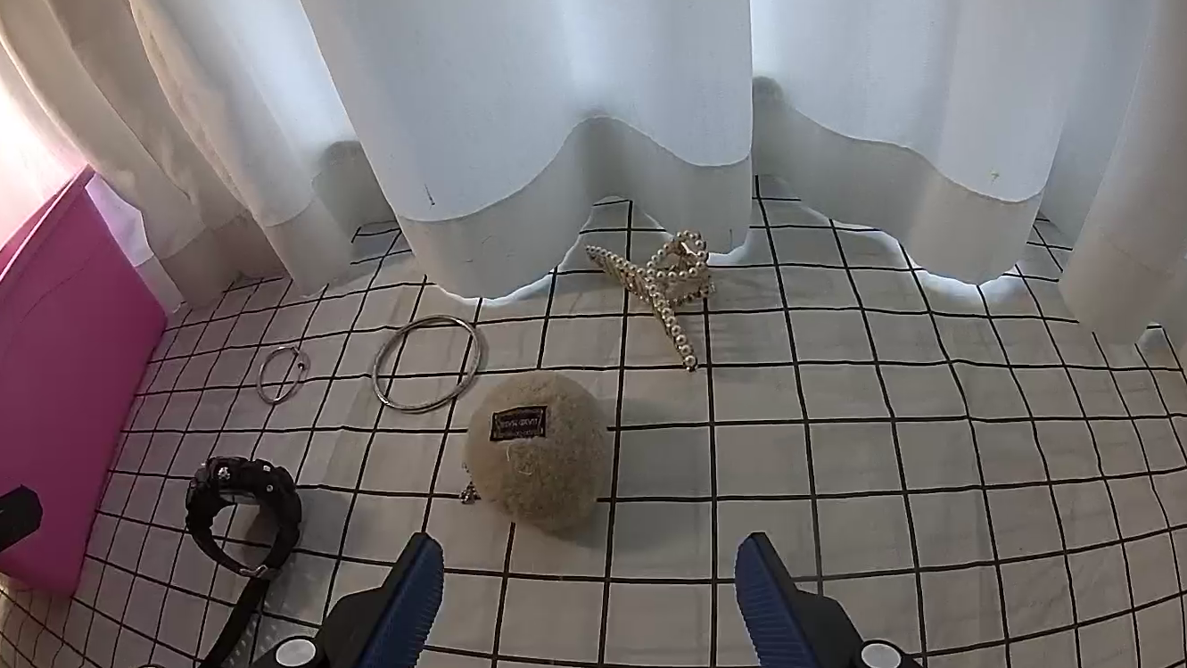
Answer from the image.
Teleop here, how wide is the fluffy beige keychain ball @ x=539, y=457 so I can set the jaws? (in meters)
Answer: 0.066 metres
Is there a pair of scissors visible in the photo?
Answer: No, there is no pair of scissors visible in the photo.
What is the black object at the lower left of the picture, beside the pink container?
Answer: The black object at the lower left is a wristwatch.
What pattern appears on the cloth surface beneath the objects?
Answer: The surface bears a grid pattern of black lines on a pale background.
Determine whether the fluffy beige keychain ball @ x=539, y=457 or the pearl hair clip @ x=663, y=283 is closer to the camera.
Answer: the fluffy beige keychain ball
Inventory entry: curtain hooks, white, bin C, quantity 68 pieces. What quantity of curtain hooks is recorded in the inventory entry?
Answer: The inventory entry records a quantity of 68 pieces.
